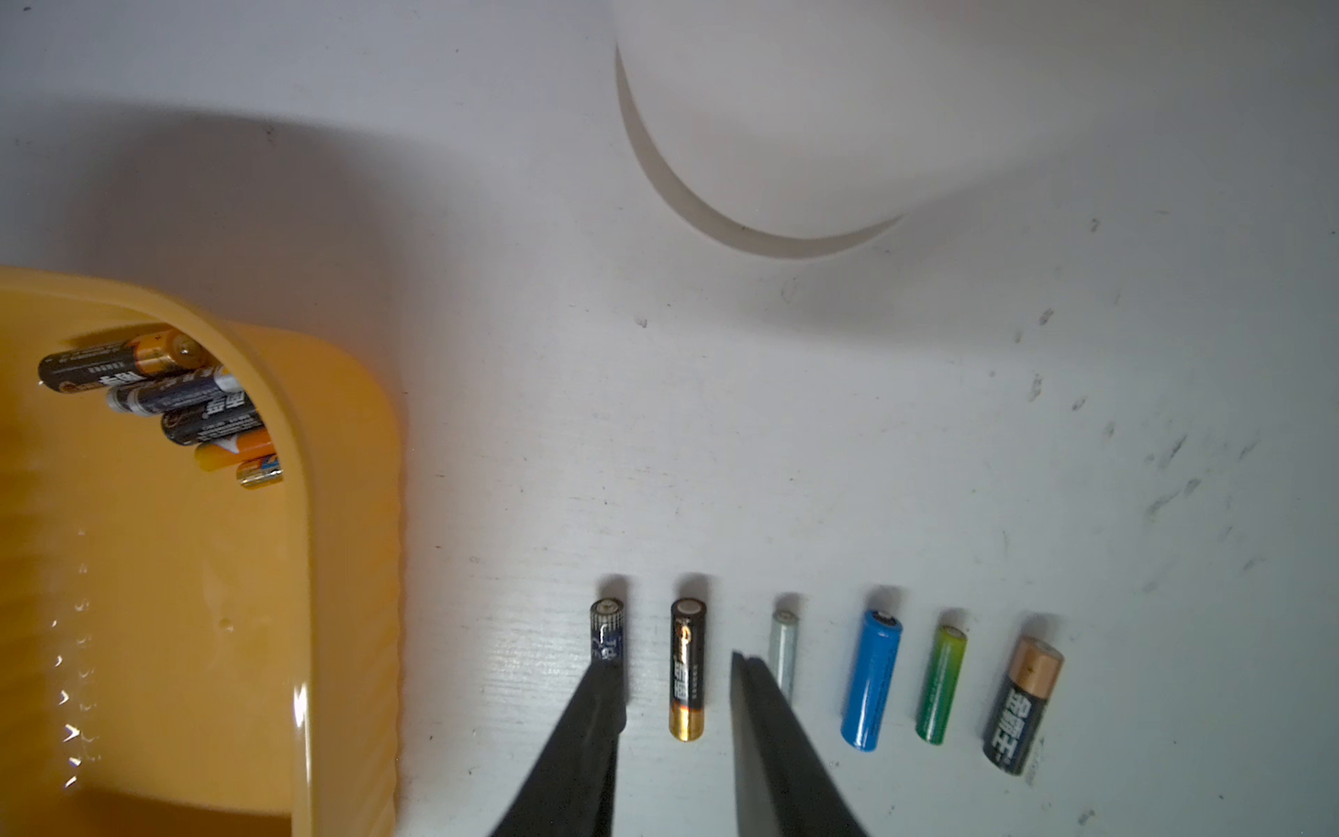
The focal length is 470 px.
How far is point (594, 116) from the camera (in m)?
0.168
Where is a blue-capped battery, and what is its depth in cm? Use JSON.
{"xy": [881, 635], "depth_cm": 17.8}
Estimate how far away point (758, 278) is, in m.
0.175
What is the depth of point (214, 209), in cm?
17.3
